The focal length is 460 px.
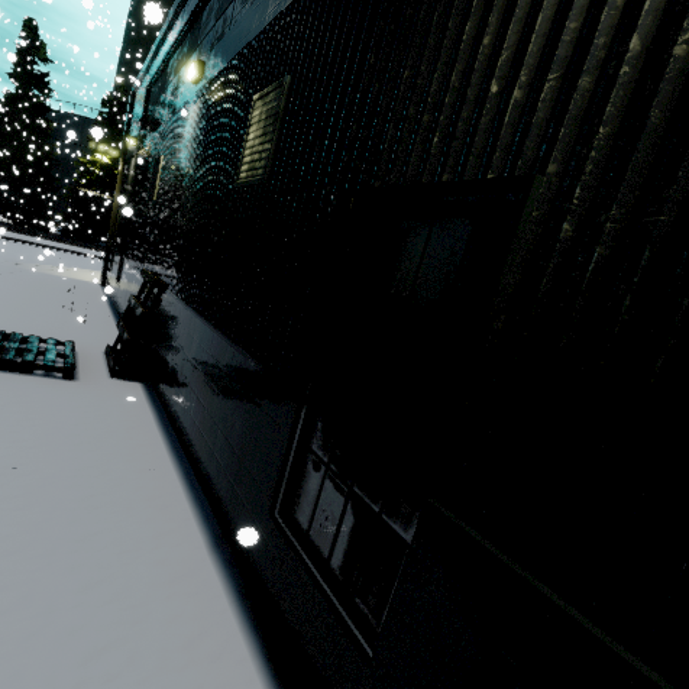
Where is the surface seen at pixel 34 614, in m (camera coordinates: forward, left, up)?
(2.82, 2.08, -1.81)

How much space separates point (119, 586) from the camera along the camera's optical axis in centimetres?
327

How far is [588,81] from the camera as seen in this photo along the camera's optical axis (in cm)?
198

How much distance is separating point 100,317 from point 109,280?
611 cm

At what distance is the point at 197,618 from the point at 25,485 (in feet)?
7.61

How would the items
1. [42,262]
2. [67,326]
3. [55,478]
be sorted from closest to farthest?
[55,478] → [67,326] → [42,262]

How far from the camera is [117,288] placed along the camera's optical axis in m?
15.2

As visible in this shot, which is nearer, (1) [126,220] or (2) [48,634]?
(2) [48,634]

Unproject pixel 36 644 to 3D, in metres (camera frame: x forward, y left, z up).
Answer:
(2.62, 1.92, -1.88)

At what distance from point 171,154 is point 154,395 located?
531 centimetres

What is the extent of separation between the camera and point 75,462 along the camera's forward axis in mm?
4863

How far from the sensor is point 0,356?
22.7ft

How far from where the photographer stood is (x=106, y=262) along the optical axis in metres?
19.4

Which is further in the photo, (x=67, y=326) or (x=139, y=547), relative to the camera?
(x=67, y=326)

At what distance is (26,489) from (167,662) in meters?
2.40

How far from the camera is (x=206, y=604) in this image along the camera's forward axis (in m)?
3.37

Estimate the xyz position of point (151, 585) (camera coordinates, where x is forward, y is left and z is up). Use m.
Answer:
(3.38, 1.51, -1.90)

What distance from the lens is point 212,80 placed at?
7635 mm

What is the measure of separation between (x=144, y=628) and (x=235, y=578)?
0.91 meters

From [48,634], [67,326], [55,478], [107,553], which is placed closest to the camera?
[48,634]

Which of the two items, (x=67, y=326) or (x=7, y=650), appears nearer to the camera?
(x=7, y=650)

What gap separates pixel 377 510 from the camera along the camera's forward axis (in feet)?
9.05

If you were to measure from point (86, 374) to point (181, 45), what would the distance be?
8589 mm
